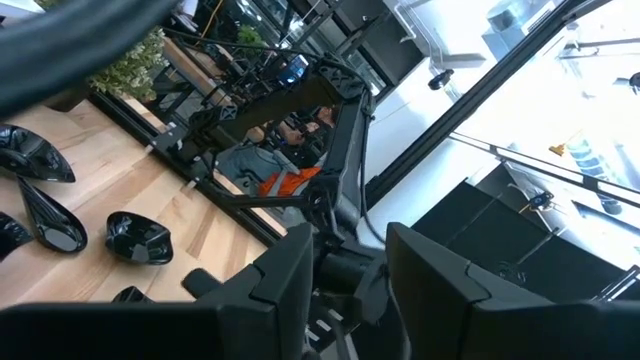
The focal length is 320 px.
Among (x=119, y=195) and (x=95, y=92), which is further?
(x=95, y=92)

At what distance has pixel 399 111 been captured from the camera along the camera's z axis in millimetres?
4490

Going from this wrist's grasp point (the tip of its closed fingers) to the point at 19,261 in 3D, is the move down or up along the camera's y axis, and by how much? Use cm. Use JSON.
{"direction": "down", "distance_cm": 5.3}

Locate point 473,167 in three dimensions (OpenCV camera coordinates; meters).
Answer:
(1.799, -0.188, 3.838)

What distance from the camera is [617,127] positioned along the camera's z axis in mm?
2702

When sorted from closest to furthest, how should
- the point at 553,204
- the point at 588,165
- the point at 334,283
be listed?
the point at 334,283, the point at 588,165, the point at 553,204

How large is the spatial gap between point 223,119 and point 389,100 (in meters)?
4.194

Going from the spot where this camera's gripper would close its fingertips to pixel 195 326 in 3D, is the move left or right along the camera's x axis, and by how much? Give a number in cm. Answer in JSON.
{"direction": "left", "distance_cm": 2.4}

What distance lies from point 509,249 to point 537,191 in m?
1.963

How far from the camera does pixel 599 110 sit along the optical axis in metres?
2.757

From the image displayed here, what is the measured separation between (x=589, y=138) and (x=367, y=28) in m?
2.232

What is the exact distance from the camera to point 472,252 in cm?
238.6

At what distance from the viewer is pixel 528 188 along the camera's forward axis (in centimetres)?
375.2

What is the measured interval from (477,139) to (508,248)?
7.155ft

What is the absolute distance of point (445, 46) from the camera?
415.6 centimetres

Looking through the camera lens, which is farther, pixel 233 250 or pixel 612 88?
pixel 612 88

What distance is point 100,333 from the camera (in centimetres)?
3.6

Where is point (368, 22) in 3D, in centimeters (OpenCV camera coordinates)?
(34.7, -120.2, 241.1)

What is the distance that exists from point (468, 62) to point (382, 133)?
1.352 metres

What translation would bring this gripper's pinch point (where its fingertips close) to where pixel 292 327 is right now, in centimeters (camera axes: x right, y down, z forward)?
(-1.7, 1.3, -3.7)

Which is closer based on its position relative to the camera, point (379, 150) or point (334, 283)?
point (334, 283)

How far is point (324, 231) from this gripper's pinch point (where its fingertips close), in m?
0.247

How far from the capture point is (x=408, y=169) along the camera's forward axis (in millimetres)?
736

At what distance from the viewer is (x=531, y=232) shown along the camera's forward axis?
85.47 inches

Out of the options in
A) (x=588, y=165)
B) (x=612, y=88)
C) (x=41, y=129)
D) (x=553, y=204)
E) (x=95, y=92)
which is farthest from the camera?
(x=553, y=204)

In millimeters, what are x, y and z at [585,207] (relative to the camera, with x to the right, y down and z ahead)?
(2903, 267, 3530)

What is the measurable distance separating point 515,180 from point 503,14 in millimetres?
1989
